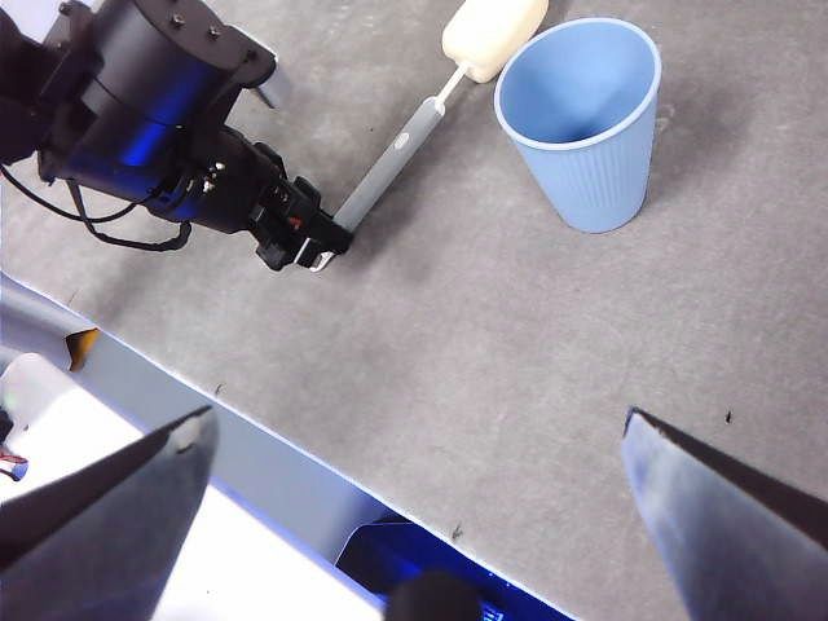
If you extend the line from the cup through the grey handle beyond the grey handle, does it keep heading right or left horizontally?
Left.
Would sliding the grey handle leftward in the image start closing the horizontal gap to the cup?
No.
